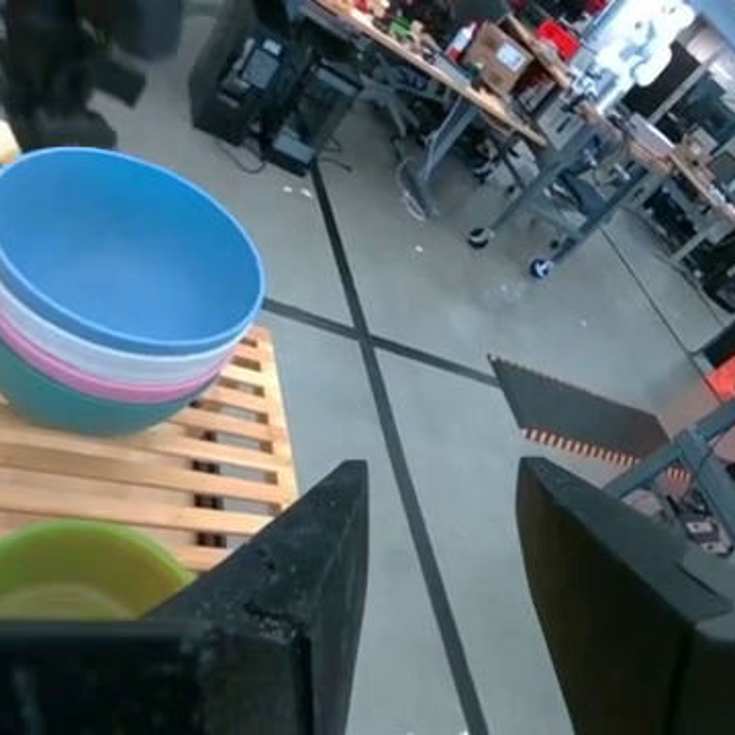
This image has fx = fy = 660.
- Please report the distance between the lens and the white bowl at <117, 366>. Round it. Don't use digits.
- thirty-three centimetres
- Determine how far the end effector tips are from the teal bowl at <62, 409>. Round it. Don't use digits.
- thirty centimetres
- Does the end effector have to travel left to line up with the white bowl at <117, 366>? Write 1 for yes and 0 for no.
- 1
